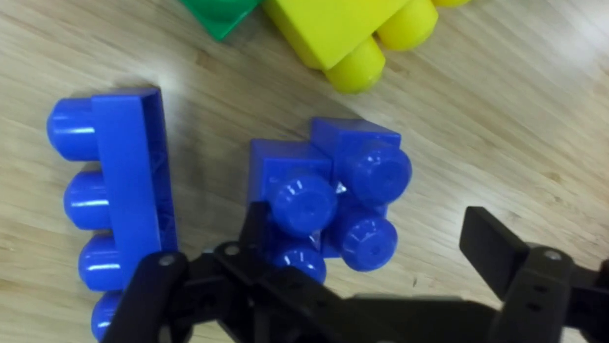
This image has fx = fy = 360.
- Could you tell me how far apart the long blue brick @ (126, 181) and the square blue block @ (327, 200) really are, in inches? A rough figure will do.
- 3in.
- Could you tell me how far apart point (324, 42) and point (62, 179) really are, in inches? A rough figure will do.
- 5in.
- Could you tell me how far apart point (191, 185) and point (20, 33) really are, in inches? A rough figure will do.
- 4in.
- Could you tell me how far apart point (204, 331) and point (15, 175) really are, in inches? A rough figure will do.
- 5in.
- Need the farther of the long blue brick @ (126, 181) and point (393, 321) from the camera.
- The long blue brick @ (126, 181).
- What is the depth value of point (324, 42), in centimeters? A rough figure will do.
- 15cm.
